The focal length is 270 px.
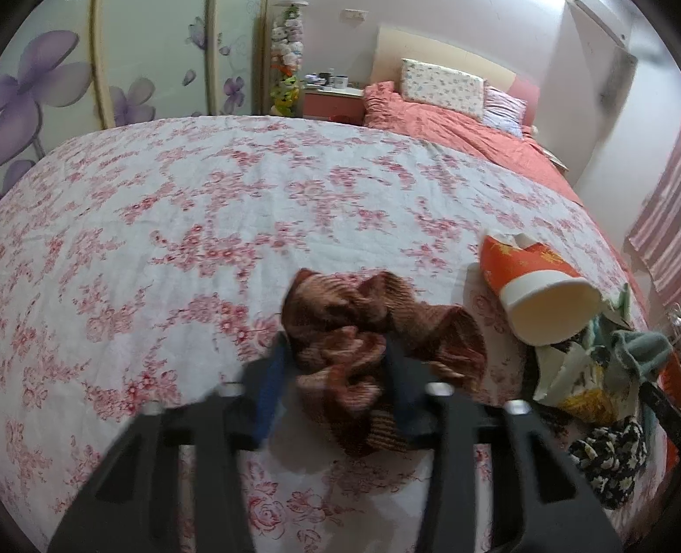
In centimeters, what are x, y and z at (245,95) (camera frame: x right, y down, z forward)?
(-67.8, -131.4, 153.5)

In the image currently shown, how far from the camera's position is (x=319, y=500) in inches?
3.26

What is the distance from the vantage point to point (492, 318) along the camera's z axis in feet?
0.511

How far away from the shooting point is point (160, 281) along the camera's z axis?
13.9 centimetres

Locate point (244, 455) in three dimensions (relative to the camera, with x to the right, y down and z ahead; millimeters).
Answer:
(-41, 77, 91)

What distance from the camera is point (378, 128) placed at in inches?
45.08

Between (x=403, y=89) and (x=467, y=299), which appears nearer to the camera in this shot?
(x=467, y=299)

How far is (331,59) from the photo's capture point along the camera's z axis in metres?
1.572

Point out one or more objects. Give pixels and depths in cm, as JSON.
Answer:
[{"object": "orange-and-white paper cup", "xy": [543, 292], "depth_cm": 10.7}, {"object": "floral sheet", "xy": [207, 209], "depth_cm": 18.5}, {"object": "brown ribbed scrunchie", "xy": [359, 305], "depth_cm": 11.0}]

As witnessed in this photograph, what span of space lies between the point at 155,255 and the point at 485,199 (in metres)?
0.312

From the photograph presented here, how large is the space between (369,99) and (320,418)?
5.857ft

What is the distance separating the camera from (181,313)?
12.9 cm

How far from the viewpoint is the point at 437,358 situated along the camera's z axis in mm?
105

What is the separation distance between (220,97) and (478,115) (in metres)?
1.778

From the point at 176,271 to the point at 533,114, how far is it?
2709 millimetres

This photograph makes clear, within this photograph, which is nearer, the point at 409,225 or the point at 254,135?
the point at 409,225

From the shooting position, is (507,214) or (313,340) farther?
(507,214)

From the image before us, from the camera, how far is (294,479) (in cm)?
8.8
